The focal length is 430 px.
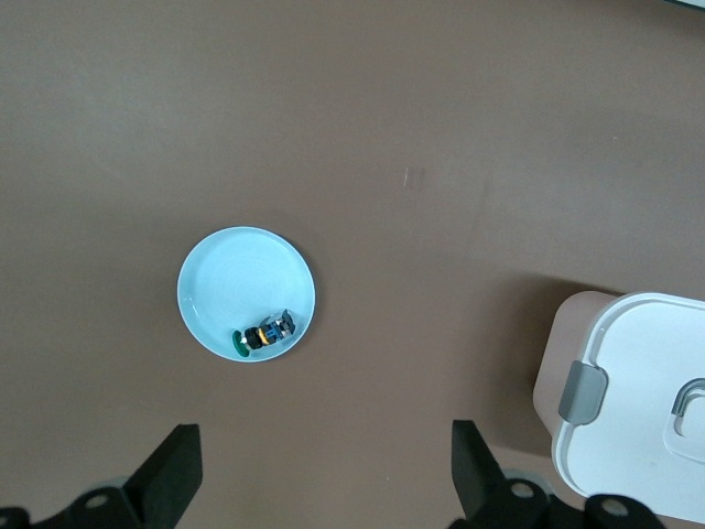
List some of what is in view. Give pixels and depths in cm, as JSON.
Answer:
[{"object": "blue plate", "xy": [227, 281], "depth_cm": 58.4}]

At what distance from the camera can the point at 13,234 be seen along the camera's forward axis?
0.582 m

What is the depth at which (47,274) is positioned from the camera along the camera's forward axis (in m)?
0.590

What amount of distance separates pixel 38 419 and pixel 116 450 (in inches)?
4.79

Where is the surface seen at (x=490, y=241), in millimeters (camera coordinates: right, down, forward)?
(181, -37, 572)

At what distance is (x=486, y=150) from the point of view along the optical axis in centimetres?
55.4

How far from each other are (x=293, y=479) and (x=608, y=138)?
2.113 ft

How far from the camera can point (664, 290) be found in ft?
1.889

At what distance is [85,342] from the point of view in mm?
603

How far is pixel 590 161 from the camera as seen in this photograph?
0.554m

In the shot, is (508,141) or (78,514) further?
(508,141)

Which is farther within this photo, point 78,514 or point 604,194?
point 604,194

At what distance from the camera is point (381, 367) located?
23.63 inches

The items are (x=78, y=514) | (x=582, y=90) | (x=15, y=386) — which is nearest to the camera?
(x=78, y=514)

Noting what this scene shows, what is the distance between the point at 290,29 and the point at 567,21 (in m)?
0.348

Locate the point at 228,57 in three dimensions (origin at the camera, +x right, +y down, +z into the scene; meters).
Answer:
(-0.163, -0.271, 0.544)

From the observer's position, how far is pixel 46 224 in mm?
579

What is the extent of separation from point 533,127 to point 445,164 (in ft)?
0.401
